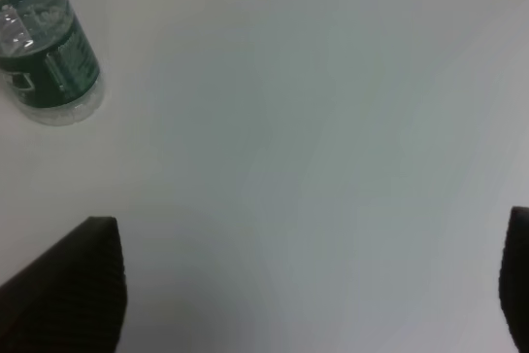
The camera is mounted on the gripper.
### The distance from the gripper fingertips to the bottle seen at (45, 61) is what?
roughly 290 millimeters

